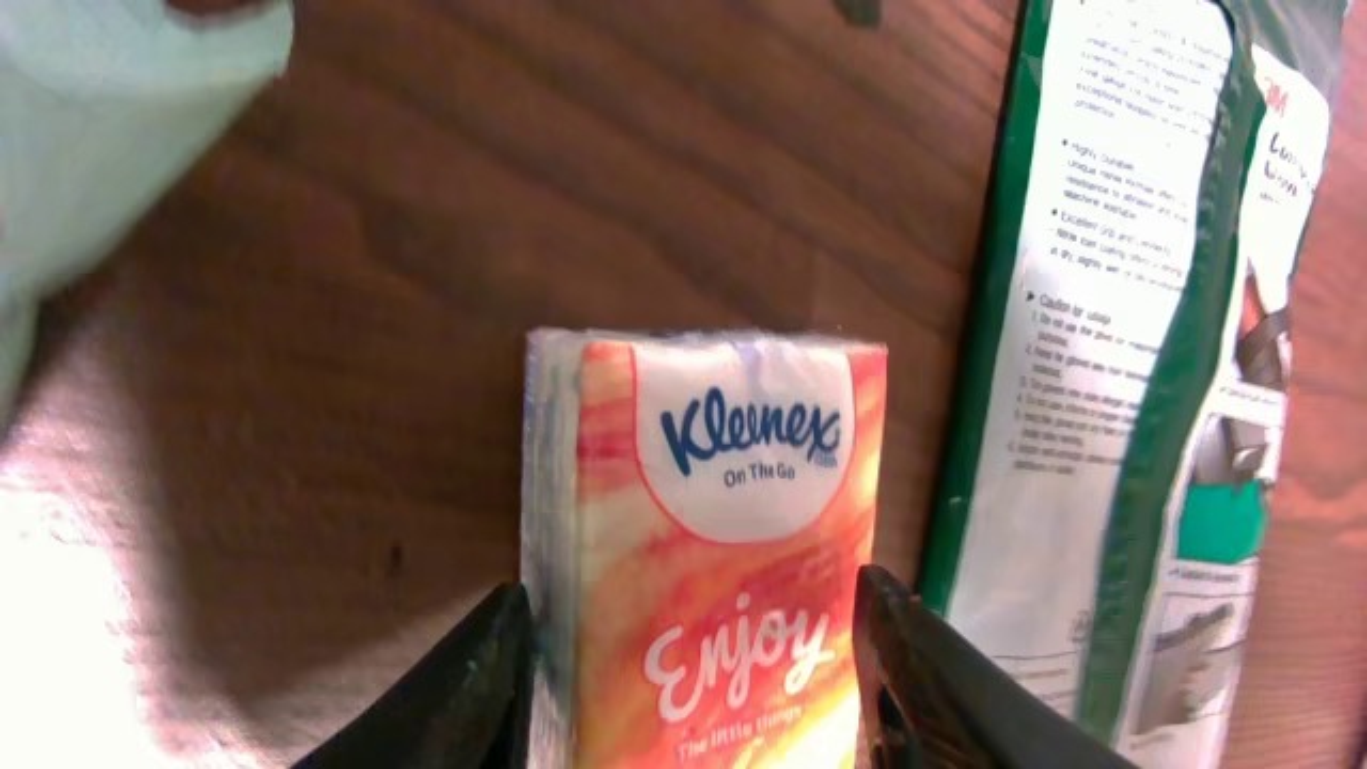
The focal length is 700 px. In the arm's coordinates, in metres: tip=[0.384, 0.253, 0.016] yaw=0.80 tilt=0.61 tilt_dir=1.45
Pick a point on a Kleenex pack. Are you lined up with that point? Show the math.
Kleenex pack: pixel (716, 471)
Going straight down, the gripper lands at: (675, 635)
Gap right in the picture ~ 0.001 m
Gap up in the picture ~ 0.025 m
Picture right, in the arm's axes = (cos(yaw), sin(yaw)) = (cos(0.80), sin(0.80)) = (0.697, 0.717)
Picture up, in the arm's axes = (-sin(yaw), cos(yaw)) = (-0.717, 0.697)
Move = gap right * picture right + gap up * picture up = 0.001 * (0.697, 0.717) + 0.025 * (-0.717, 0.697) = (-0.017, 0.018) m
New position = tip + move = (0.384, 0.253) + (-0.017, 0.018) = (0.367, 0.271) m
Length of the move = sqrt((-0.017)**2 + 0.018**2) = 0.025 m
Lined up (within 0.02 m)? 0.025 >= 0.02, so no
